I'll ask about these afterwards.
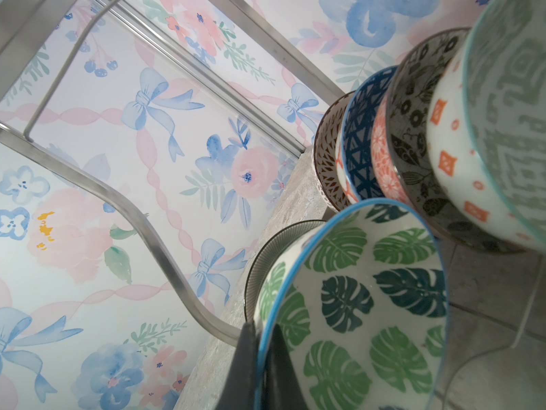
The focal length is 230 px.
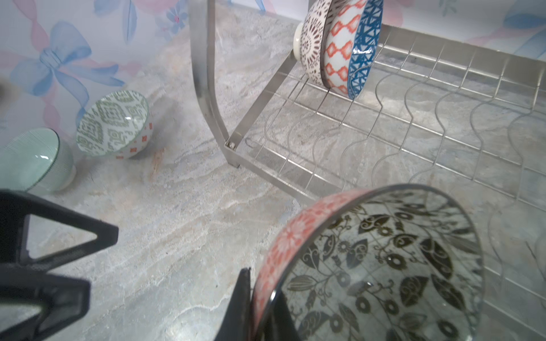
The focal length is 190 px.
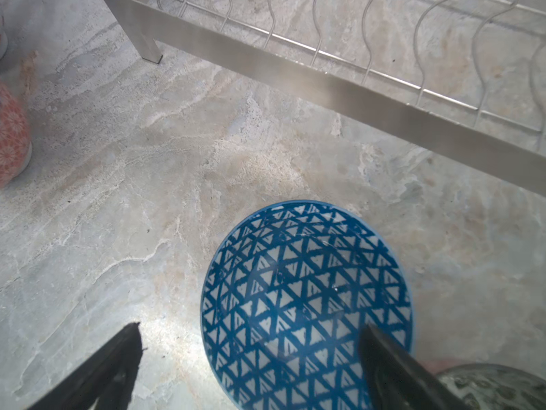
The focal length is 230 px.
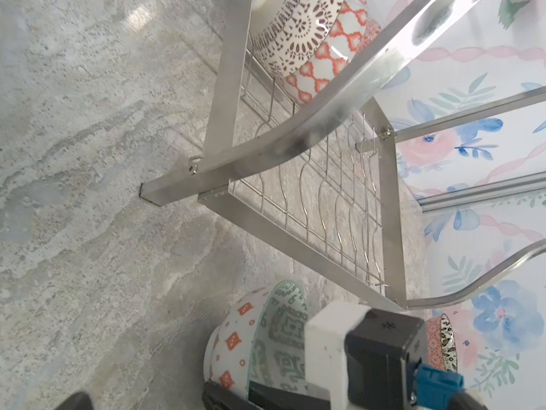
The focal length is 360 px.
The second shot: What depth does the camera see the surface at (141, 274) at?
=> About 25.7 cm
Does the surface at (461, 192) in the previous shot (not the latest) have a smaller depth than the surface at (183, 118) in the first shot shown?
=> Yes
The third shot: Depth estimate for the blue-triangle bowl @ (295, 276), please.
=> About 17.7 cm
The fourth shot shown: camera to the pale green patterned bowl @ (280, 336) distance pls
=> About 31.2 cm
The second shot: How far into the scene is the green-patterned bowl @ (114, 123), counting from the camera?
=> About 34.3 cm
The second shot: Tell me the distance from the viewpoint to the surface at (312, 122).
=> About 31.7 cm
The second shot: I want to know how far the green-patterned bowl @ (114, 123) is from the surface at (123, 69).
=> About 21.0 cm
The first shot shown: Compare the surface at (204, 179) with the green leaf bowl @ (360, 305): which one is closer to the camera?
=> The green leaf bowl @ (360, 305)
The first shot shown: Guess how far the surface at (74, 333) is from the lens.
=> About 47.7 cm
